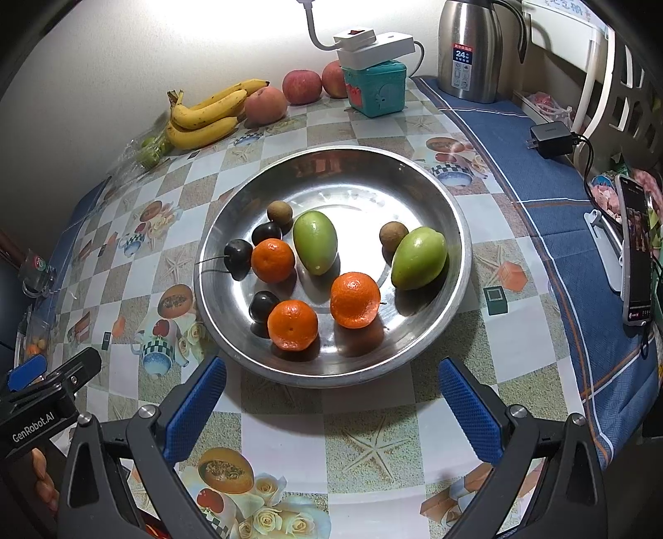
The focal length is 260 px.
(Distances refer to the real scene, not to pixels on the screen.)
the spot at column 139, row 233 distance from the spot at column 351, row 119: 37.0 cm.
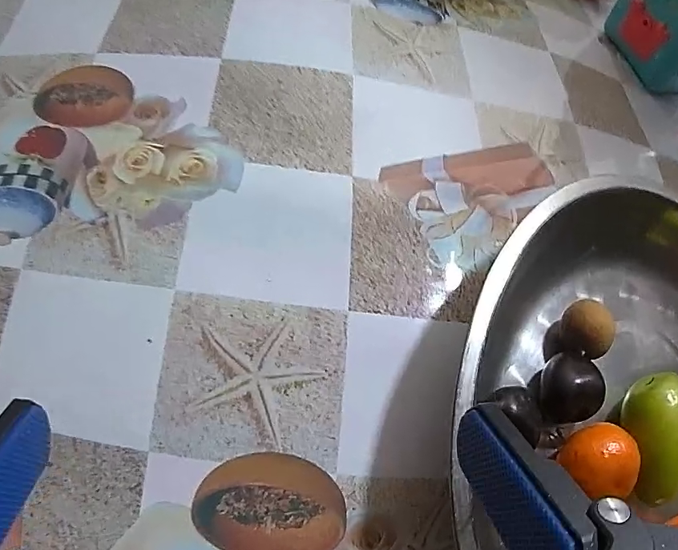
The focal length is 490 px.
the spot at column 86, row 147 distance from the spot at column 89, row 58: 6.0 cm.
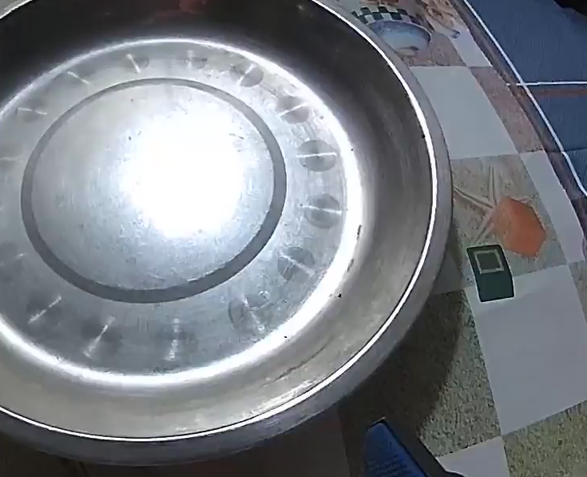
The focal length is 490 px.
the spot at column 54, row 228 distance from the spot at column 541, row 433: 22.4 cm.
